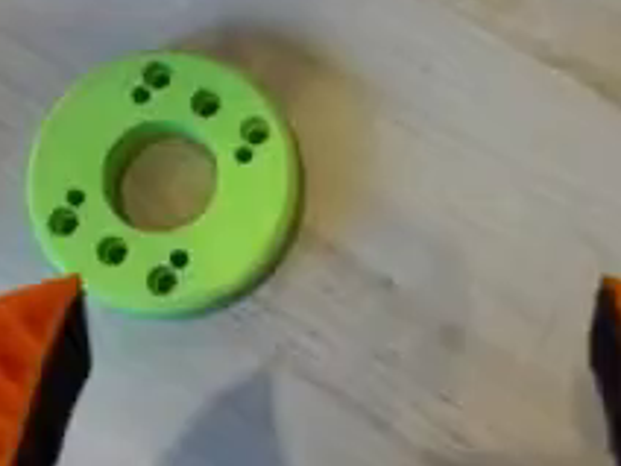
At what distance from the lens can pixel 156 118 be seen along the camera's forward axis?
1.162 feet

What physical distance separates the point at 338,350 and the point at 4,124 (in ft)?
0.465

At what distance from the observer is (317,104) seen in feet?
1.224

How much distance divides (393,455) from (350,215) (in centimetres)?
8.2

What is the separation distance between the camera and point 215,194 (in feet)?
1.191

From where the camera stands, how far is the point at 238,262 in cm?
34.4

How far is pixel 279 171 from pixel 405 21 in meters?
0.075

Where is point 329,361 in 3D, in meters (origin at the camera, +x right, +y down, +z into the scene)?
(0.006, 0.043, 0.355)

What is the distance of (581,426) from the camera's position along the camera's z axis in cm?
34.6

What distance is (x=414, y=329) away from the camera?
0.355 meters

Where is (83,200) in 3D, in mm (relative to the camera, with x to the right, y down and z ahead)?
(-76, -11, 358)

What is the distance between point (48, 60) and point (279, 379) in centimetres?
14.0

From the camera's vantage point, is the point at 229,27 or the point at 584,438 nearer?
the point at 584,438

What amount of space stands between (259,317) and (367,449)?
56mm

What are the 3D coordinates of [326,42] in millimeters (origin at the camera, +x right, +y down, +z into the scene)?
(6, -67, 378)

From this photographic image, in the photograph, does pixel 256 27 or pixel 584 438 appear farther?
pixel 256 27

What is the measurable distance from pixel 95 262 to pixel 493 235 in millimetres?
132

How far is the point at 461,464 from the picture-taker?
1.133 feet

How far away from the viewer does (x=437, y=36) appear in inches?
14.78

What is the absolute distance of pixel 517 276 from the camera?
35.7 centimetres
